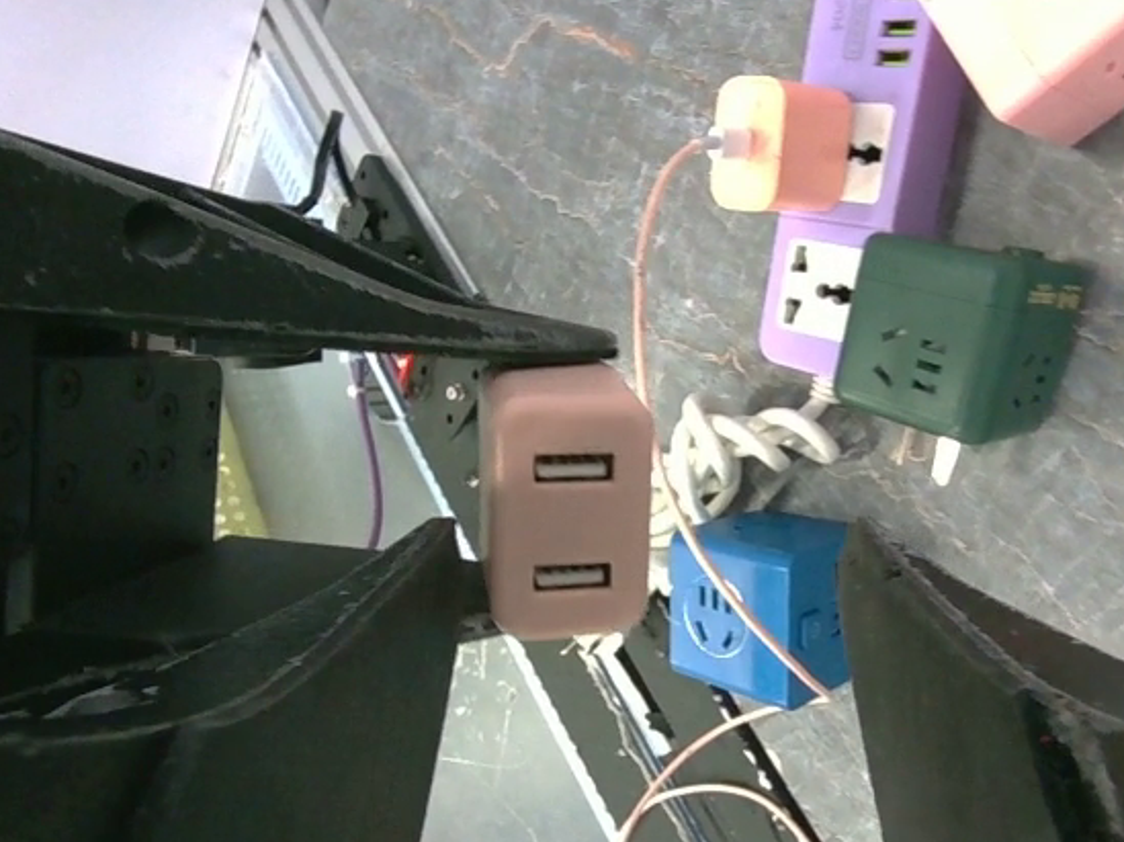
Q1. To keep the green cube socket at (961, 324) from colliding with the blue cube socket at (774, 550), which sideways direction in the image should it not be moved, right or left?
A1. Left.

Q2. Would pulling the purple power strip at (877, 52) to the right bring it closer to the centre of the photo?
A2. No.

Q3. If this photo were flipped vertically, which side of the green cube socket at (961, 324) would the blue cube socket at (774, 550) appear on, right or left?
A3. Left.

